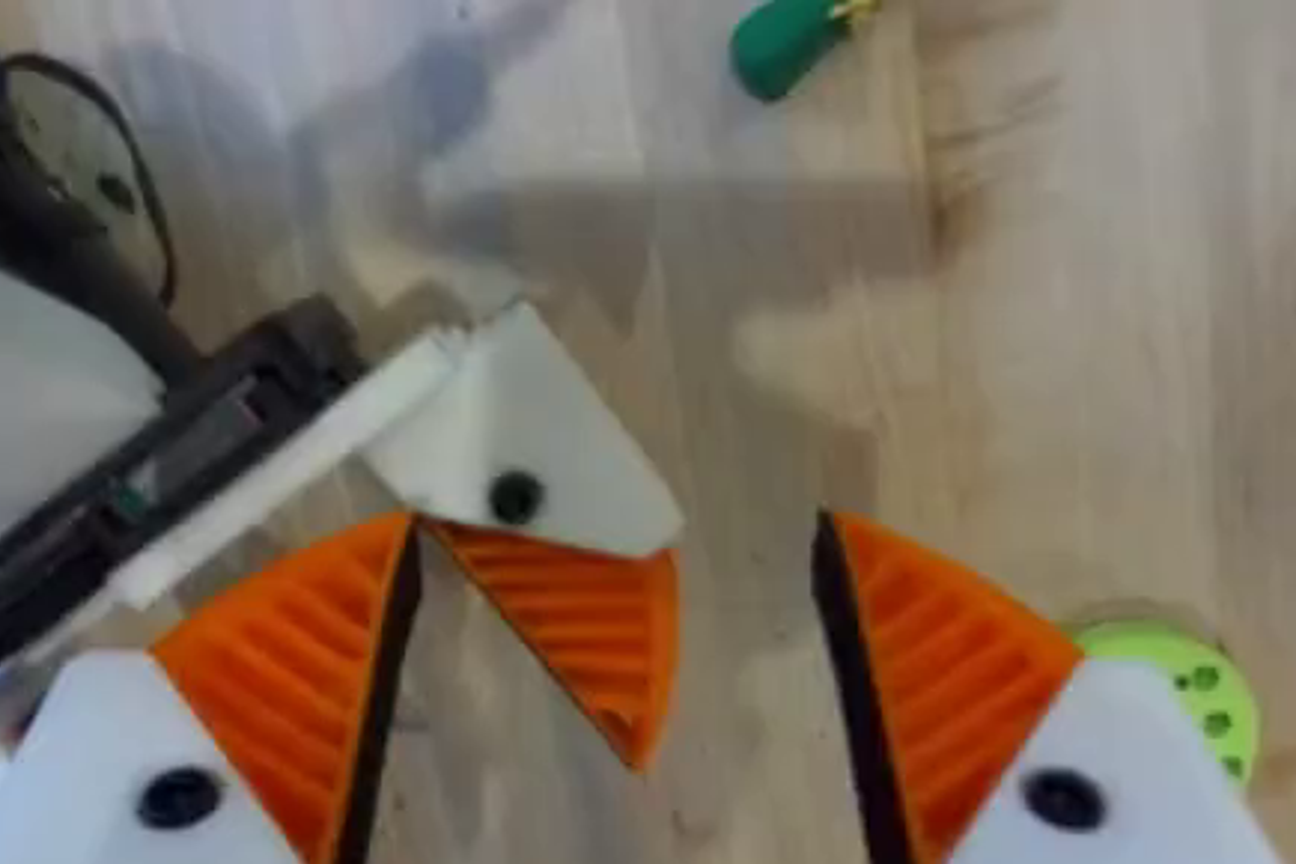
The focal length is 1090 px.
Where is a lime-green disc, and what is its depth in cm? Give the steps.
Pixel: (1228, 698)
Opposite edges: (1118, 621), (1258, 742)
Apparent size = sqrt((1258 - 1118)^2 + (742 - 621)^2) = 185 px
True size ≈ 6.7 cm
Depth = focal length * true size / apparent size = 1090 * 6.7 / 185 = 39.5 cm
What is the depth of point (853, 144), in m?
0.35
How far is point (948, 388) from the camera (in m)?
0.38
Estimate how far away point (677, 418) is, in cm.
38.0
